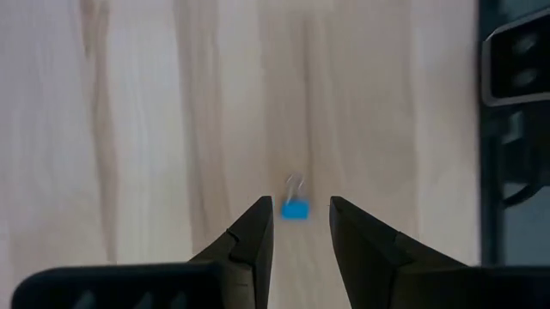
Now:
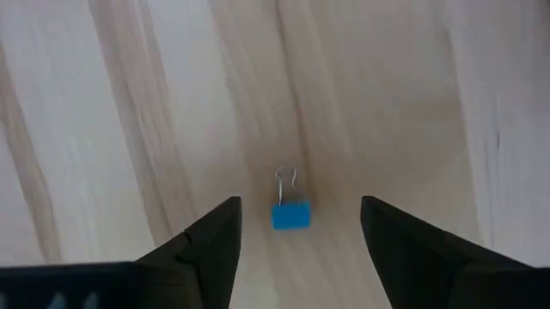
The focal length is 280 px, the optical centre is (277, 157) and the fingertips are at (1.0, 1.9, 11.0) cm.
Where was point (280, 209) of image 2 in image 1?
[288, 207]
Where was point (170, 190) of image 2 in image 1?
[210, 185]
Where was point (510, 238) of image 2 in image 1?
[435, 228]
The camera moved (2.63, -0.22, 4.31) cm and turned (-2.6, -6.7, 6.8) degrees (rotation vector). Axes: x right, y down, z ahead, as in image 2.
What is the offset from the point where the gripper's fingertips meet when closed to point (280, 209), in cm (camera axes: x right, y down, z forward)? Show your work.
Same point in image 1: (288, 207)
Lens distortion: small
Corrected for the turn = (288, 207) rotated by (2.6, 6.7, -6.8) degrees = (326, 191)
Parallax in x = 326 - 280 = 46 px
Pixels from centre = 326 - 277 = 49 px
Depth = (focal length * move right - pixels from centre * move ahead) / parallax = (280 * 2.63 - 49 * 4.31) / 46 = (736.4 - 211.19) / 46 = 525.21 / 46 = 11.4 cm
Right of the camera = (x - centre x) * depth / focal length = (280 - 277) * 11.4 / 280 = 0.1 cm
Down from the camera = (y - centre y) * depth / focal length = (209 - 157) * 11.4 / 280 = 2.1 cm
Offset = (right, down, depth) - fingertips = (0.1, 2.1, 11.4) - (1.0, 1.9, 11.0) = (-0.9, 0.2, 0.4) cm
Between the fingers? yes
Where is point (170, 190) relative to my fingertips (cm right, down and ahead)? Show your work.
Same point in image 1: (210, 185)
Lens distortion: small
Corrected for the turn = (210, 185) rotated by (2.6, 6.7, -6.8) degrees = (247, 177)
Parallax in x = 247 - 170 = 77 px
Pixels from centre = 247 - 277 = -30 px
Depth = (focal length * move right - pixels from centre * move ahead) / parallax = (280 * 2.63 - (-30) * 4.31) / 77 = (736.4 - (-129.3)) / 77 = 865.7 / 77 = 11.2 cm
Right of the camera = (x - centre x) * depth / focal length = (170 - 277) * 11.2 / 280 = -4.3 cm
Down from the camera = (y - centre y) * depth / focal length = (190 - 157) * 11.2 / 280 = 1.3 cm
Offset = (right, down, depth) - fingertips = (-4.3, 1.3, 11.2) - (1.0, 1.9, 11.0) = (-5.3, -0.6, 0.2) cm
Between the fingers? no
